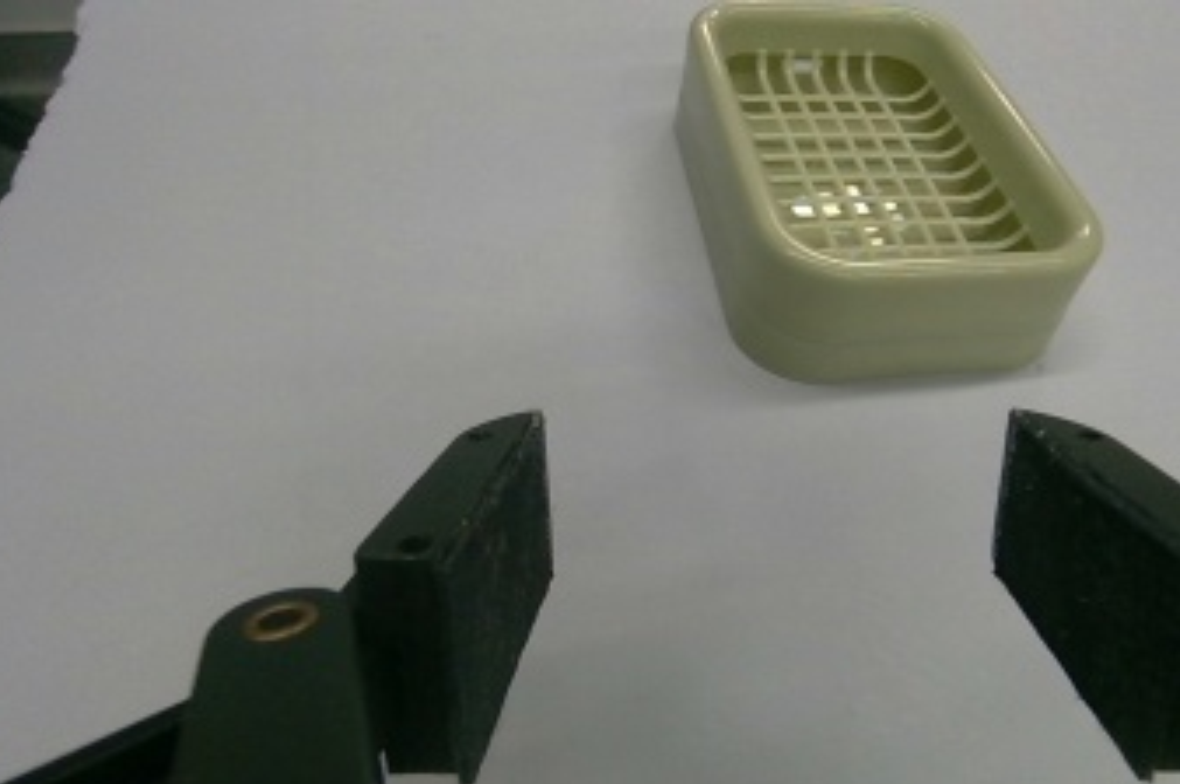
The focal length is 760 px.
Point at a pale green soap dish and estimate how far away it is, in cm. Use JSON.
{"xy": [884, 194], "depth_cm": 20.7}
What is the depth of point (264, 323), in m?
0.175
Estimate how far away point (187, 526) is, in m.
0.144
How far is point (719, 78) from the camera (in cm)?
19.9
